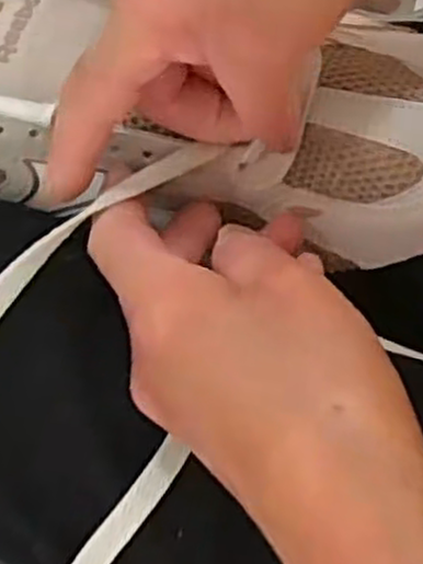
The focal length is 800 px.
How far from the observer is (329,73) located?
0.271 m

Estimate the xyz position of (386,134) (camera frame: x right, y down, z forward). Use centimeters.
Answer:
(5.9, -5.0, 26.2)

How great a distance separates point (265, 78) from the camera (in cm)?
22.2

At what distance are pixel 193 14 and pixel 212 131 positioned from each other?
5.8cm

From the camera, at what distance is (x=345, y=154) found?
0.881 feet

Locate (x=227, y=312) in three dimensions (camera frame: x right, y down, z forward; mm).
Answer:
(4, 7, 197)

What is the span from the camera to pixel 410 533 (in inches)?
6.74

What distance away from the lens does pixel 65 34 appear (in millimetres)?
270

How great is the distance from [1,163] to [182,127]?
0.200 ft

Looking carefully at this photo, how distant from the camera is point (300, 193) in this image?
28.1 cm

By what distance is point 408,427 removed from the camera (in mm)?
186

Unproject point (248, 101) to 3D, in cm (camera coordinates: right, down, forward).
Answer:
(1.1, -5.3, 23.1)

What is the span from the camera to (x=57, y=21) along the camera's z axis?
0.897ft

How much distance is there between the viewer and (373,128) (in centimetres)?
26.3

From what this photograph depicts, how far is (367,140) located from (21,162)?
0.378ft
